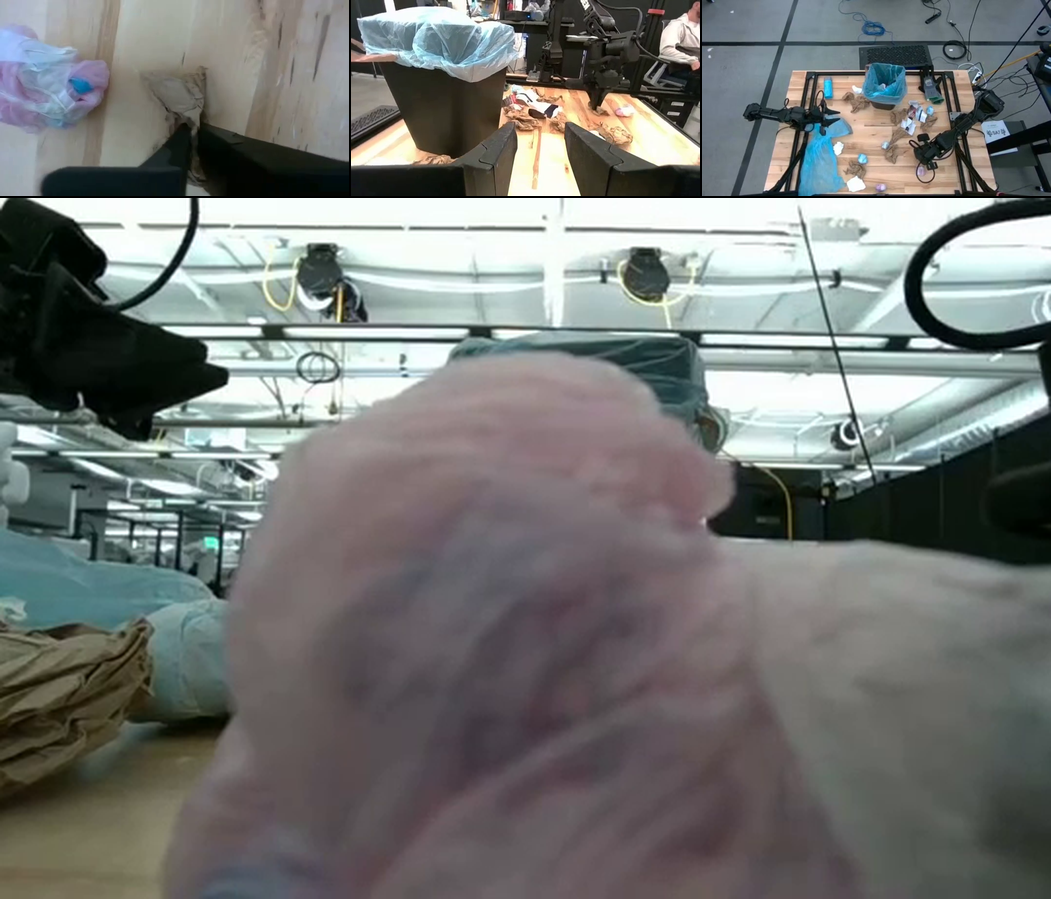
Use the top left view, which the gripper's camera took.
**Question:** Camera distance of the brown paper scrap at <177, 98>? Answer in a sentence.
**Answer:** The estimated depth of the brown paper scrap at <177, 98> from the camera is 4.0 in.

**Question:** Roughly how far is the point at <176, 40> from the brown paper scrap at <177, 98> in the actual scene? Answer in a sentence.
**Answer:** Going straight from the point at <176, 40> to the brown paper scrap at <177, 98> covers 1.3 in.

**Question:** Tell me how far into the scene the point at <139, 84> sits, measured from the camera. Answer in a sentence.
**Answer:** The camera is separated from the point at <139, 84> by 4.3 in.

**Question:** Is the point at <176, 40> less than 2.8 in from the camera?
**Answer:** No

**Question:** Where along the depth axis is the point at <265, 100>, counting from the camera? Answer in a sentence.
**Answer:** Looking through the camera, the point at <265, 100> is about 4.1 in away.

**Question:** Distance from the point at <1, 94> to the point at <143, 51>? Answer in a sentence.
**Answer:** The point at <143, 51> and the point at <1, 94> sit about 2.9 in from each other.

